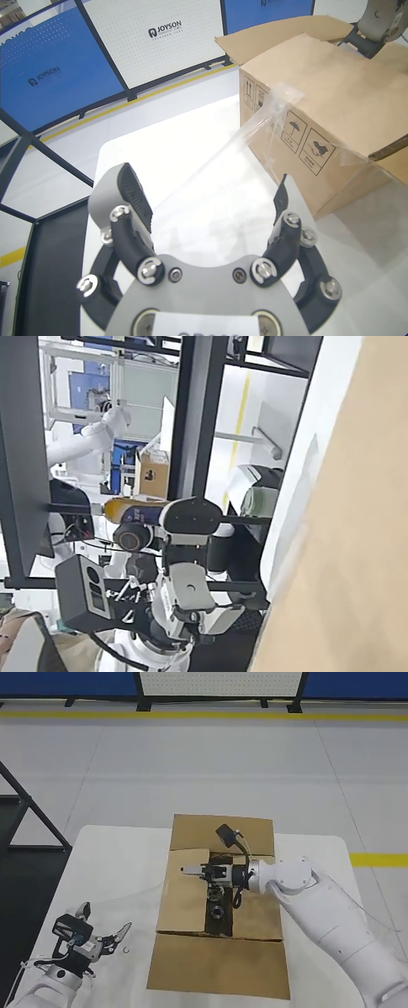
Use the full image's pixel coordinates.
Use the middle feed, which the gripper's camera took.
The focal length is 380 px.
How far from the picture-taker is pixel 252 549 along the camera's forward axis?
1420 millimetres

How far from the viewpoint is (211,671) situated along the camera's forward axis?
0.889 m

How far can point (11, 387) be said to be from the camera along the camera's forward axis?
2.222ft

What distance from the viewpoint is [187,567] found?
38.8 centimetres

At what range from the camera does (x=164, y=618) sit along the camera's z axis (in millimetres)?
389

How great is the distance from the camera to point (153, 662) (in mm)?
437

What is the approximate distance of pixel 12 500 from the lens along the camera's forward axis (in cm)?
67.9

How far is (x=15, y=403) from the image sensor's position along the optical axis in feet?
2.271

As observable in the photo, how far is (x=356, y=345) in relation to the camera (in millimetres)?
456
